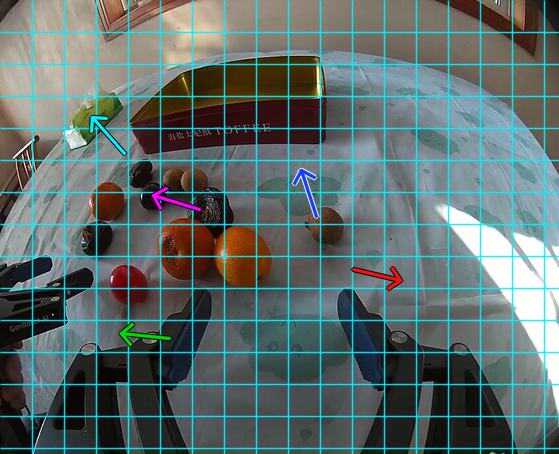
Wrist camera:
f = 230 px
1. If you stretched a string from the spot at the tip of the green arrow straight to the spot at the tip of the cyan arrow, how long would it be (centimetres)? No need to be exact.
45
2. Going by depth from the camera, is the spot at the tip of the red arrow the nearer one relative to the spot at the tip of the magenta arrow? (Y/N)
Y
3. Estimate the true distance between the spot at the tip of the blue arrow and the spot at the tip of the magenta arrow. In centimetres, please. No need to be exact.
14
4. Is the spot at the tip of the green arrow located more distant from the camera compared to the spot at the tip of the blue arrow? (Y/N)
N
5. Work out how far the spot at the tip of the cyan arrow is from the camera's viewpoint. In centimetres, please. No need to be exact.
32
